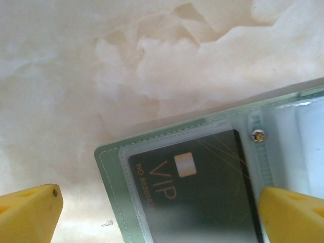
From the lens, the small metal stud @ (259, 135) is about 0.097 m away.
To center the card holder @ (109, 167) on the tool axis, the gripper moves 0.026 m to the left and 0.007 m up.
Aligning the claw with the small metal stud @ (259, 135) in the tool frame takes 0.048 m to the right and 0.024 m up.
